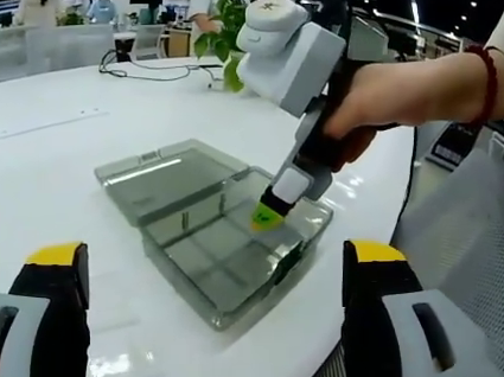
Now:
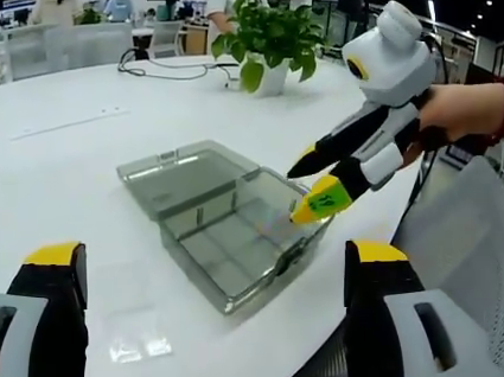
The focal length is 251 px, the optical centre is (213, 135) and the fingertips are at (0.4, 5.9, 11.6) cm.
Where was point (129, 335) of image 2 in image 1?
[112, 354]
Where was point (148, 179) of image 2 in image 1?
[129, 182]
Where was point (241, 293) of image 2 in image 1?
[234, 306]
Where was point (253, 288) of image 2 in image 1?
[247, 300]
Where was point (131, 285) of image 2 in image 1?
[112, 297]
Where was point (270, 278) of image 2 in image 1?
[267, 287]
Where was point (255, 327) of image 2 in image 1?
[251, 342]
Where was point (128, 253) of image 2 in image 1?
[108, 262]
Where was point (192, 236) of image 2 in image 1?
[177, 243]
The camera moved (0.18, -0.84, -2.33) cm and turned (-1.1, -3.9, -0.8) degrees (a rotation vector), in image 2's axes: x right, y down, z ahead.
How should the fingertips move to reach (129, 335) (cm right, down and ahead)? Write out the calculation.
In image 1: (112, 354)
Lens distortion: too large to triangulate
Estimated depth ≈ 15.2 cm
Right of the camera ≈ -7.1 cm
Down from the camera ≈ 17.0 cm
Offset = (right, down, depth) - fingertips = (-7.1, 17.0, 15.2) - (0.4, 5.9, 11.6) = (-7.5, 11.1, 3.6) cm
Would the fingertips close on that exact spot? no
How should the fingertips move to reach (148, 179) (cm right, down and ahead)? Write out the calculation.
In image 1: (129, 182)
Lens distortion: small
Without the rotation = (129, 182) rotated by (1.1, 3.9, 0.8) degrees = (147, 175)
Shift in y = 175 - 179 = -4 px, too small to triangulate
Estimated depth ≈ 31.4 cm
Right of the camera ≈ -8.4 cm
Down from the camera ≈ 5.8 cm
Offset = (right, down, depth) - fingertips = (-8.4, 5.8, 31.4) - (0.4, 5.9, 11.6) = (-8.8, -0.1, 19.8) cm
Would the fingertips close on that exact spot? no
